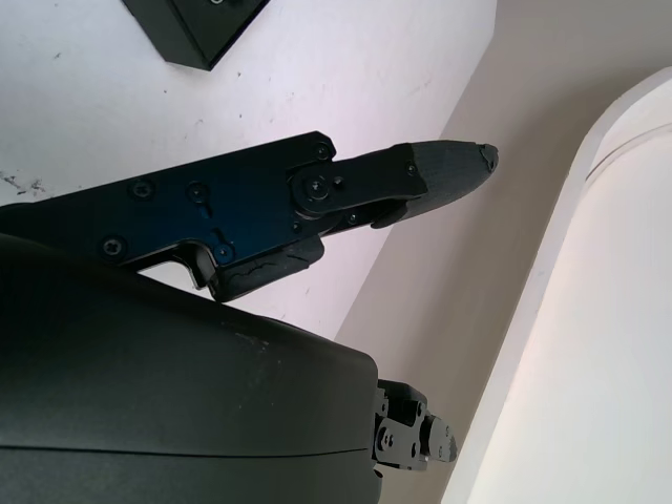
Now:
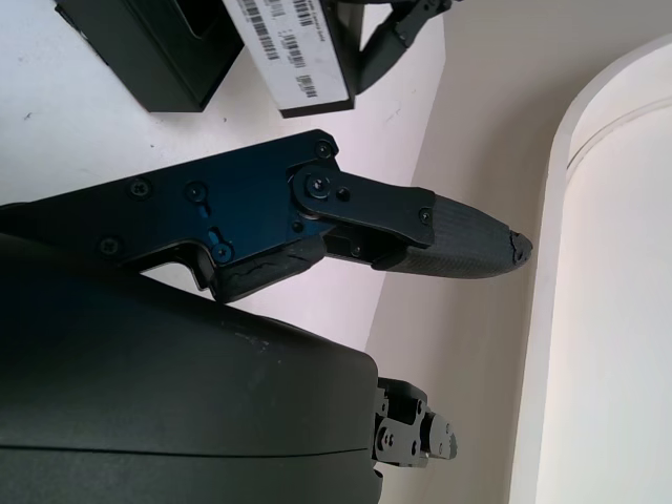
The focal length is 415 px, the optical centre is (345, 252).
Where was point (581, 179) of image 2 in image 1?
[604, 183]
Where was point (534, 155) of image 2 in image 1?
[564, 151]
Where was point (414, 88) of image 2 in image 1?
[449, 62]
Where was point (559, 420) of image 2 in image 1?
[521, 408]
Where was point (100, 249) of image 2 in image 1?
on the gripper
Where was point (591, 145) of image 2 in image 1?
[624, 150]
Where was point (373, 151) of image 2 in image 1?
[392, 121]
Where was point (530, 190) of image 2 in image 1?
[551, 185]
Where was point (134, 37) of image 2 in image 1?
out of view
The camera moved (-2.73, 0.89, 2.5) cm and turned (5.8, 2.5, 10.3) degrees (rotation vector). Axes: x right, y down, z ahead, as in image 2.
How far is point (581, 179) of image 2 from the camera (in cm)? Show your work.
In image 1: (604, 183)
Lens distortion: small
With the camera's turn undone = (604, 183) rotated by (-5.8, -2.5, -10.3) degrees = (564, 185)
Parallax in x = 564 - 581 = -17 px
Pixels from centre = 564 - 345 = 219 px
Depth = (focal length · move right - pixels from centre · move ahead) / parallax = (415 · (-2.73) - 219 · 2.5) / (-17) = (-1132.95 - 547.5) / (-17) = -1680.45 / (-17) = 98.9 cm
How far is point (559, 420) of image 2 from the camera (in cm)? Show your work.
In image 1: (521, 408)
Lens distortion: small
With the camera's turn undone = (521, 408) rotated by (-5.8, -2.5, -10.3) degrees = (536, 420)
Parallax in x = 536 - 559 = -23 px
Pixels from centre = 536 - 345 = 191 px
Depth = (focal length · move right - pixels from centre · move ahead) / parallax = (415 · (-2.73) - 191 · 2.5) / (-23) = (-1132.95 - 477.5) / (-23) = -1610.45 / (-23) = 70.0 cm
